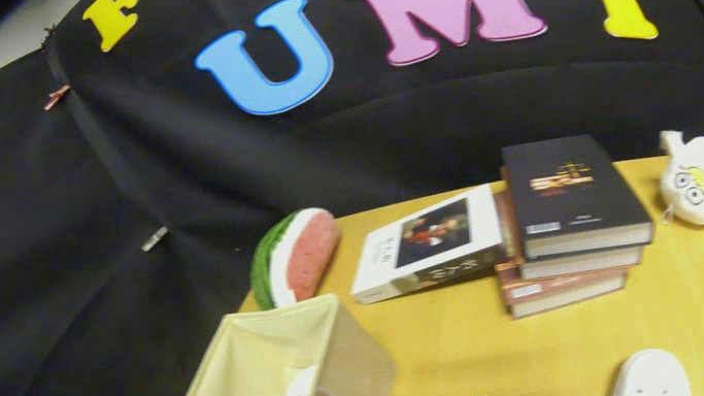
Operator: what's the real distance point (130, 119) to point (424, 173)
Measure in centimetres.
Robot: about 96.4 cm
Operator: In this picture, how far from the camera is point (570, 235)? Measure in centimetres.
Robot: about 33.1 cm
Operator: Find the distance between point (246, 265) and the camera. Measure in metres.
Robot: about 1.174 m
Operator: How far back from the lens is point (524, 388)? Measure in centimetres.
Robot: about 29.2 cm
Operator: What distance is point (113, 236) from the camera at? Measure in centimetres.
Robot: about 92.9 cm
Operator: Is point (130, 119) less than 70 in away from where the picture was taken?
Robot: yes
